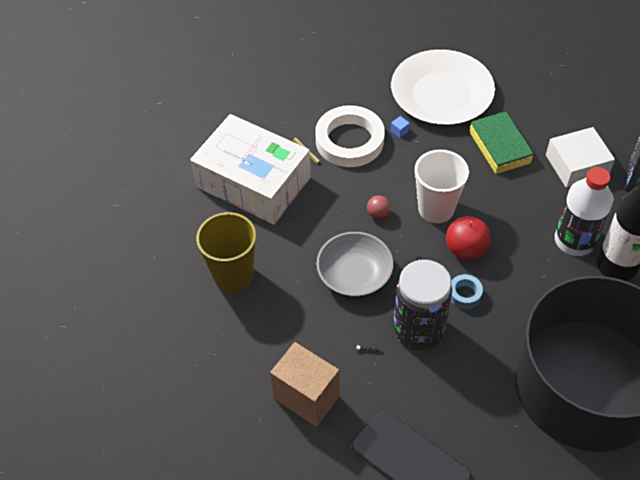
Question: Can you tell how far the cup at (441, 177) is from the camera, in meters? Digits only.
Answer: 1.38

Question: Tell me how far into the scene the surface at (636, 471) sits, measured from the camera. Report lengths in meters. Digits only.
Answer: 1.15

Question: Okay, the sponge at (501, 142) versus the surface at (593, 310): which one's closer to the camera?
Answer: surface at (593, 310)

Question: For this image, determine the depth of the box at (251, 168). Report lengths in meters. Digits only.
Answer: 1.36

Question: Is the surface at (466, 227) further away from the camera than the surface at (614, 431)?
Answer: Yes

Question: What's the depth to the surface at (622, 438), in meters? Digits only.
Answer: 1.13

